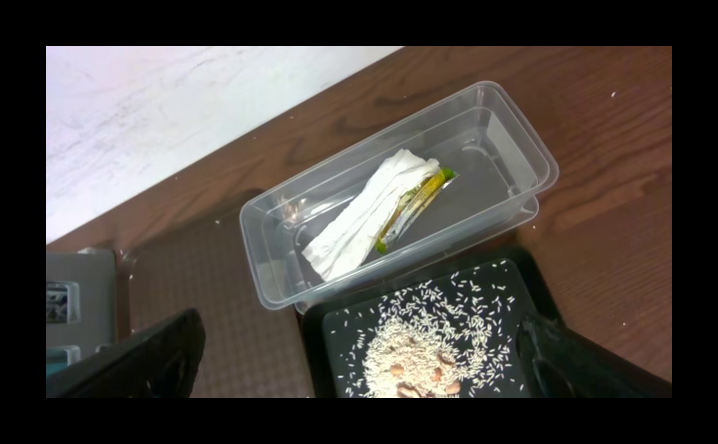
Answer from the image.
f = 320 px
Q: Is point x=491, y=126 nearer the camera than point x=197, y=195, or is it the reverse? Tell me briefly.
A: Comparing point x=491, y=126 and point x=197, y=195, the smaller distance from the camera belongs to point x=491, y=126.
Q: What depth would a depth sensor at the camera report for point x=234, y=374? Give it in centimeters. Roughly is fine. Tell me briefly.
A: Point x=234, y=374 has a depth from the camera of 43 centimetres.
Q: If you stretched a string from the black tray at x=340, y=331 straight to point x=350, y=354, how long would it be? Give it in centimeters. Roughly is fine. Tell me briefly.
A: The black tray at x=340, y=331 and point x=350, y=354 are 3 centimetres apart.
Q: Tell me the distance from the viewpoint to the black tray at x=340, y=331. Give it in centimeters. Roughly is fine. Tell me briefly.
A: The black tray at x=340, y=331 appears at a camera distance of 40 centimetres.
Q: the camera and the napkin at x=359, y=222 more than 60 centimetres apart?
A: no
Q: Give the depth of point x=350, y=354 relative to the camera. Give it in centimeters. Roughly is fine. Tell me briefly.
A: The camera sees point x=350, y=354 at a depth of 39 centimetres.
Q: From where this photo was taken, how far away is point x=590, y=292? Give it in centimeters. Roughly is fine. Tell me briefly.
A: From where the picture was taken, point x=590, y=292 is about 33 centimetres away.
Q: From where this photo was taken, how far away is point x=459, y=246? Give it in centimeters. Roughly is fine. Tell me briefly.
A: Measured from the camera, point x=459, y=246 is 38 centimetres away.
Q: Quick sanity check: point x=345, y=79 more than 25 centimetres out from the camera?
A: yes
